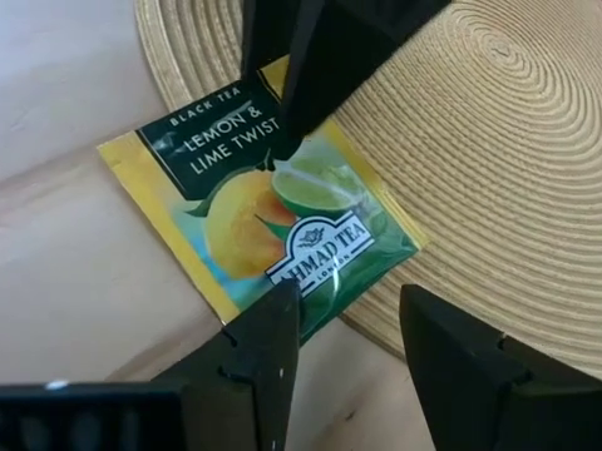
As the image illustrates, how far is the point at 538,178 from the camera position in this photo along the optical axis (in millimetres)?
146

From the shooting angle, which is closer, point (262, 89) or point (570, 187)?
point (262, 89)

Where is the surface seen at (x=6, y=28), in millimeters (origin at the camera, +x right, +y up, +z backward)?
(-79, 53, -111)

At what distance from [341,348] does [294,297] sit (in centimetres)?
1.7

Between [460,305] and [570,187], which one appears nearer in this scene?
[460,305]

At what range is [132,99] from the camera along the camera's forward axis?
112 mm

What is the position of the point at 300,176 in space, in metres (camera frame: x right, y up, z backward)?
(0.000, 0.013, -0.111)

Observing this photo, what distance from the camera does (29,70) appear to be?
0.108 m

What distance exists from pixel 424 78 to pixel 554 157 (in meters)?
0.060

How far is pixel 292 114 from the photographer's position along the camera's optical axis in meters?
0.110

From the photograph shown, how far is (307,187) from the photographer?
11.0 centimetres

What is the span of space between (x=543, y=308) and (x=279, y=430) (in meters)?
0.090

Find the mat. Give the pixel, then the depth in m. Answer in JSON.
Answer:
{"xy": [538, 188], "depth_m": 0.144}

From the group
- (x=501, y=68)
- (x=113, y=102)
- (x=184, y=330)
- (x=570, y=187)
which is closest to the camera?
(x=184, y=330)

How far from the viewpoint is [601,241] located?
14.1 centimetres

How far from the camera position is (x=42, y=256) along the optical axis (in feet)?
0.291

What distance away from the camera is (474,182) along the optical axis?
13.5 centimetres

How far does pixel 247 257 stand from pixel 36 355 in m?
0.047
